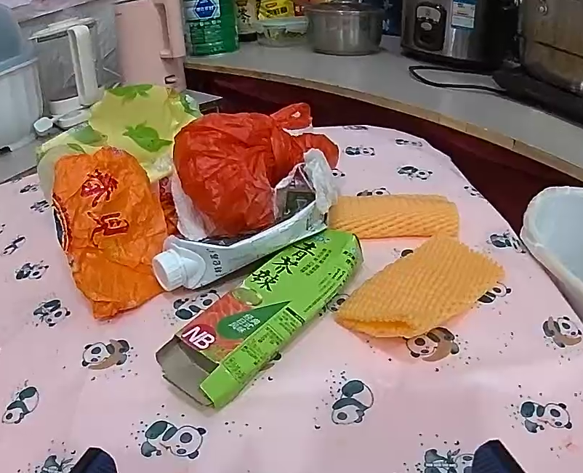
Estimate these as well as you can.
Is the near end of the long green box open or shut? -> Open
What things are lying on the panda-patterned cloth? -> There are orange, red and yellow-green plastic bags, a white squashed carton with a cap, a green box and two orange foam nets.
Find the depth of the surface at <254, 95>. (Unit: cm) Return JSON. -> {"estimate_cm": 91.7}
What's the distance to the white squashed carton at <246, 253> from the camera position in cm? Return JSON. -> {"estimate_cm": 31.9}
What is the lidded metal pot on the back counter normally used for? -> Cooking food
